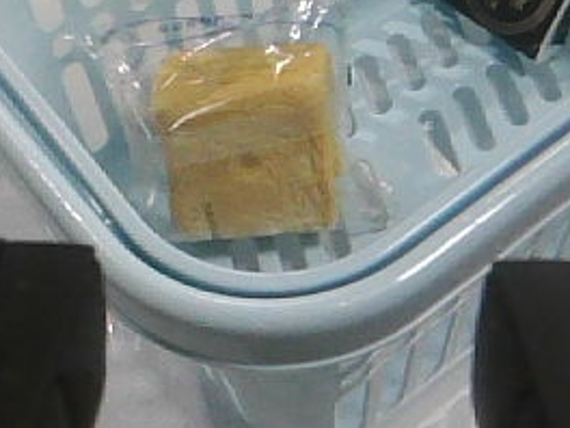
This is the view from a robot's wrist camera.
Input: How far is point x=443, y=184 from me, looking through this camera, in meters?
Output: 0.475 m
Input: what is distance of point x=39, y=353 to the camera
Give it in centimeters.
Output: 9.9 cm
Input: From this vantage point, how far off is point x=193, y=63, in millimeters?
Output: 429 mm
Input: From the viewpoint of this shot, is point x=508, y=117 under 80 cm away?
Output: yes
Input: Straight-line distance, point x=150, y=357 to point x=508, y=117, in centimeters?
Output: 19.4 cm
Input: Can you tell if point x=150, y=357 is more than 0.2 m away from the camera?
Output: yes
